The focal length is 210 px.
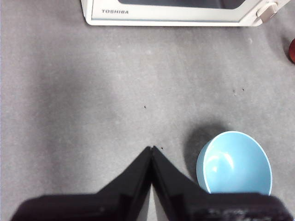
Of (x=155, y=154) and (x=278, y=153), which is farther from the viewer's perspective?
(x=278, y=153)

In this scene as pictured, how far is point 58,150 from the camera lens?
0.945ft

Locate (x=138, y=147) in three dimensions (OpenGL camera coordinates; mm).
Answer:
(-20, -58, -324)

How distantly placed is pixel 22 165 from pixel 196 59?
0.34 metres

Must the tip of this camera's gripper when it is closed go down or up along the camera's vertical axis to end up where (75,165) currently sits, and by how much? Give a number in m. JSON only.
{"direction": "down", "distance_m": 0.045}

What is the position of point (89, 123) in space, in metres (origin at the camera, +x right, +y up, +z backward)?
(-0.091, -0.018, -0.311)

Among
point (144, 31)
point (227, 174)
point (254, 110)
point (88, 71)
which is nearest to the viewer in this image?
point (88, 71)

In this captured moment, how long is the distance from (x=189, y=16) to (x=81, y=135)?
273 millimetres

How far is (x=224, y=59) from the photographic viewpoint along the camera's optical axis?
0.43 m

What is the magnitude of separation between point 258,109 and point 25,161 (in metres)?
0.41

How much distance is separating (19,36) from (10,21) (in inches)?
1.12

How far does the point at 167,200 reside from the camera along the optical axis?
0.08m

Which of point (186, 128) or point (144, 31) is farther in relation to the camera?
point (144, 31)

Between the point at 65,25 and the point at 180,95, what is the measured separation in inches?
8.81

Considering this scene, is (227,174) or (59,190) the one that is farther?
(227,174)

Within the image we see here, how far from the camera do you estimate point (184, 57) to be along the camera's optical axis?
40.0 cm

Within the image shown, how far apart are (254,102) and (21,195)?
425 mm

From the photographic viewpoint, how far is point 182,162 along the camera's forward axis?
1.118ft

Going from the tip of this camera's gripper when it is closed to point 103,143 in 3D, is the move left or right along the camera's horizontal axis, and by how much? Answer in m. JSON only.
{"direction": "left", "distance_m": 0.071}

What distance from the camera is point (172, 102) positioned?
366 mm

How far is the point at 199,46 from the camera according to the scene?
420mm

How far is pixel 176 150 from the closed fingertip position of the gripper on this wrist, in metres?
0.23

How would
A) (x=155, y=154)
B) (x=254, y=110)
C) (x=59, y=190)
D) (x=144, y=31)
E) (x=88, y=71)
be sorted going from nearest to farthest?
(x=155, y=154) → (x=59, y=190) → (x=88, y=71) → (x=144, y=31) → (x=254, y=110)

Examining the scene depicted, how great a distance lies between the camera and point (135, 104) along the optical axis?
342mm

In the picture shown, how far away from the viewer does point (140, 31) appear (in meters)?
0.39

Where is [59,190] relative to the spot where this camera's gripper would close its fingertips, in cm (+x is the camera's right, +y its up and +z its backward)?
(-12.1, -7.5, -15.2)

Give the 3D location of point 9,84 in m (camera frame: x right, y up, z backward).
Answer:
(-0.195, 0.036, -0.291)
